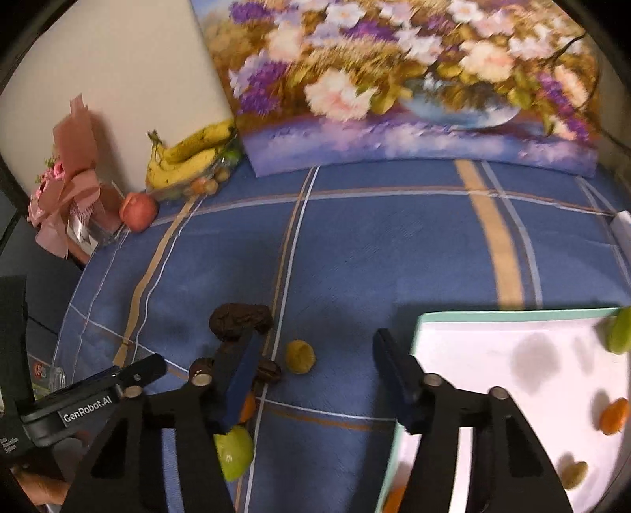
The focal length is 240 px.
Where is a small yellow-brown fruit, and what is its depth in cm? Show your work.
Location: (300, 356)
Edges: (284, 356), (316, 356)
Size in the image = 316 - 284 = 32 px
Real size ≈ 2.4 cm
Distance = focal length * real size / size in the image = 240 * 2.4 / 32 = 18.0 cm
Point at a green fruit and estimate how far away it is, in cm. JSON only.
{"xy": [234, 452], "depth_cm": 12.9}
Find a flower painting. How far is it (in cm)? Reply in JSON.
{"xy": [414, 87], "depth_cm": 20.7}
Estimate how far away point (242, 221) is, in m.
0.295
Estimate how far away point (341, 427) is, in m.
0.149
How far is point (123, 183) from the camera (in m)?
0.495
